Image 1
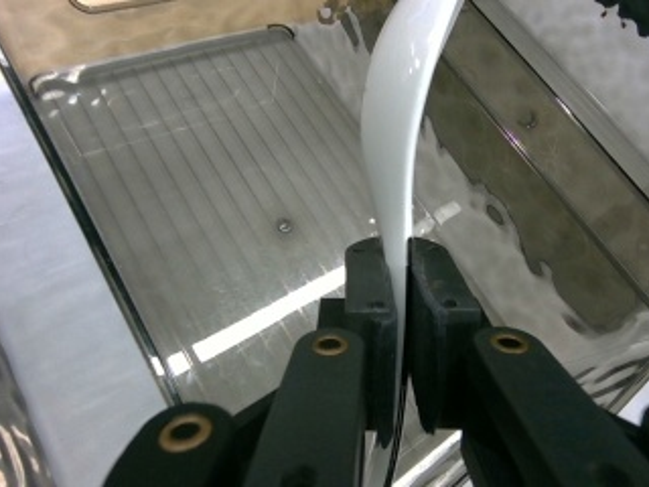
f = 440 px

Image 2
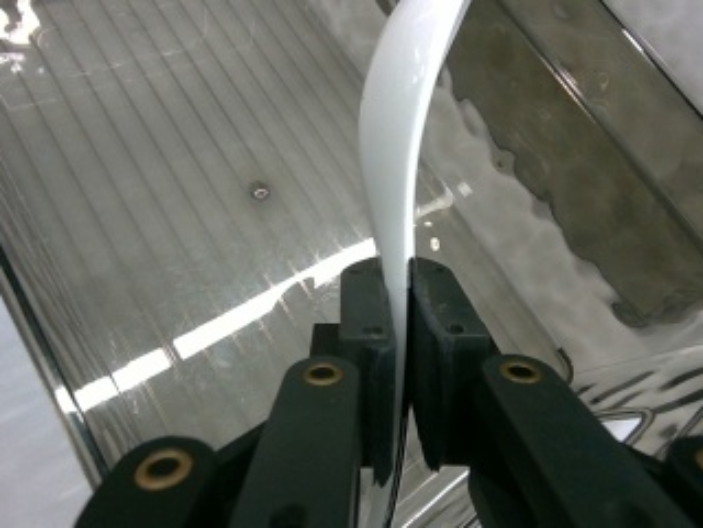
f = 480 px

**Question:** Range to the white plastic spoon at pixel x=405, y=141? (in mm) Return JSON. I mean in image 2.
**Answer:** {"result_mm": 94}

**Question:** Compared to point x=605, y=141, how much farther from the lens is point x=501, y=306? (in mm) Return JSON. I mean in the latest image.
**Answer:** {"result_mm": 54}

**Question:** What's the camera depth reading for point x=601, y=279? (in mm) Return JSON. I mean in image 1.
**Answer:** {"result_mm": 160}

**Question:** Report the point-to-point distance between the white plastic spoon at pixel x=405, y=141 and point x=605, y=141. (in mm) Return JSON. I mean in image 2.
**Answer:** {"result_mm": 80}

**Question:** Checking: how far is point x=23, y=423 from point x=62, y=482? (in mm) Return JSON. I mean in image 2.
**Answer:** {"result_mm": 21}

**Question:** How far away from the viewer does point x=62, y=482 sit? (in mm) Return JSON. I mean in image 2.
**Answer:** {"result_mm": 137}

